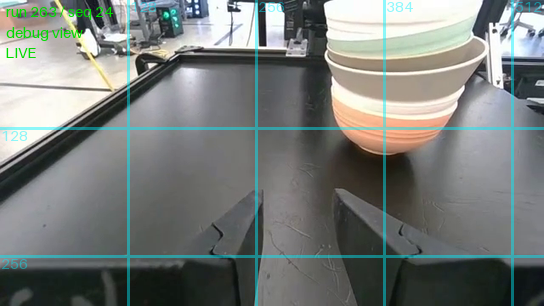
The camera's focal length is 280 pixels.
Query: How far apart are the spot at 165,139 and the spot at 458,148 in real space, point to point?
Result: approx. 42.0 cm
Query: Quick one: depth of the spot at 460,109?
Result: approx. 47.5 cm
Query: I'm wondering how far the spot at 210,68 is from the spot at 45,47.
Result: approx. 538.5 cm
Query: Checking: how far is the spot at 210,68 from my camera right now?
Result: approx. 67.7 cm
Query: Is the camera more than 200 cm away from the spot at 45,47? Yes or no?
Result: yes
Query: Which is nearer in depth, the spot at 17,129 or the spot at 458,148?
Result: the spot at 458,148
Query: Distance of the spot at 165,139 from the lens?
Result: approx. 41.2 cm
